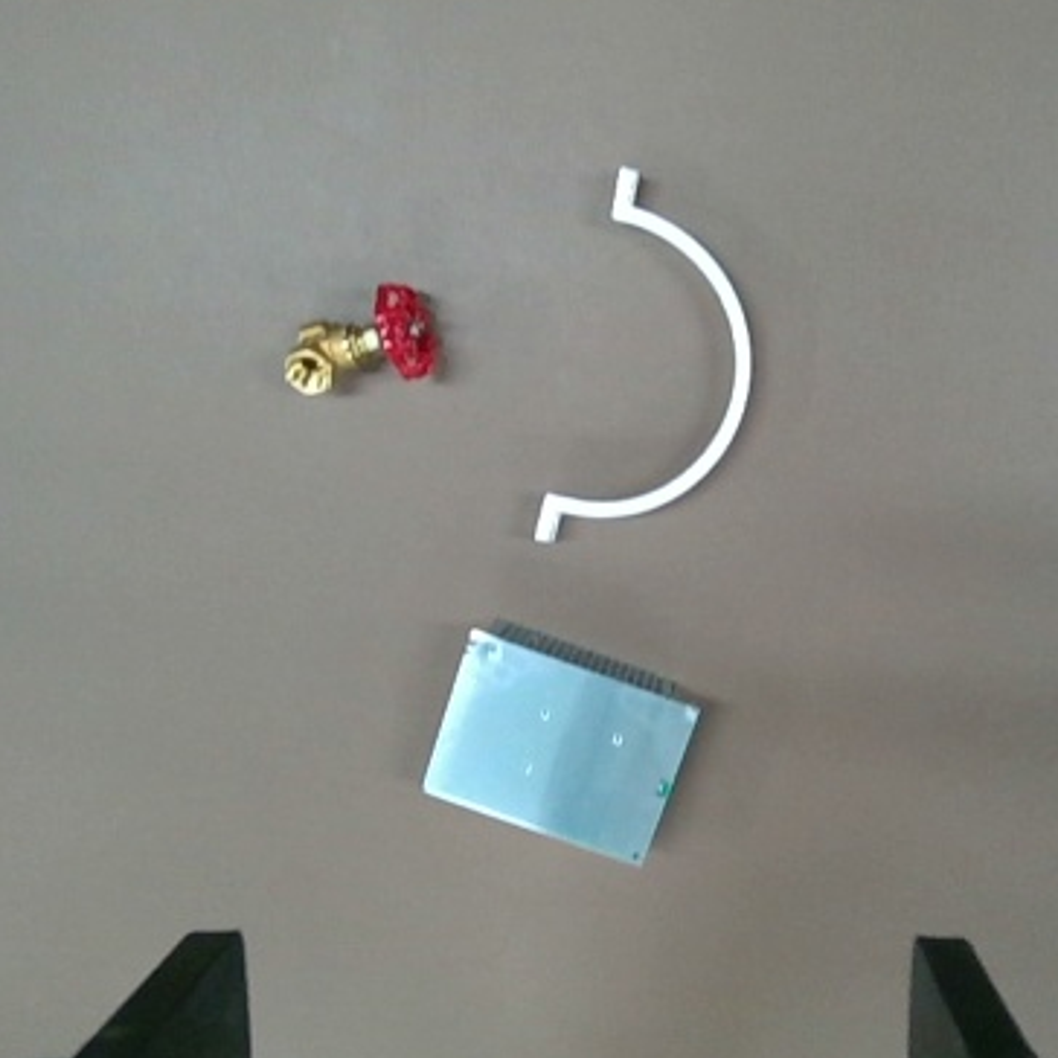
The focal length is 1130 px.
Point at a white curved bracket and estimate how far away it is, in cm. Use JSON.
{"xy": [629, 213], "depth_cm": 57.4}
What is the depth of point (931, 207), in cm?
58.3
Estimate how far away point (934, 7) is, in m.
0.56
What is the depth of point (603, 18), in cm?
57.3
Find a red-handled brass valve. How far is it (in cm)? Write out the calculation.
Position in the image: (402, 341)
Edge pixels: (296, 349), (431, 327)
Size in the image = √((431 - 296)² + (349 - 327)²) = 137 px
True size ≈ 7.2 cm
Distance from the camera = focal length · true size / size in the image = 1130 · 7.2 / 137 = 59.4 cm
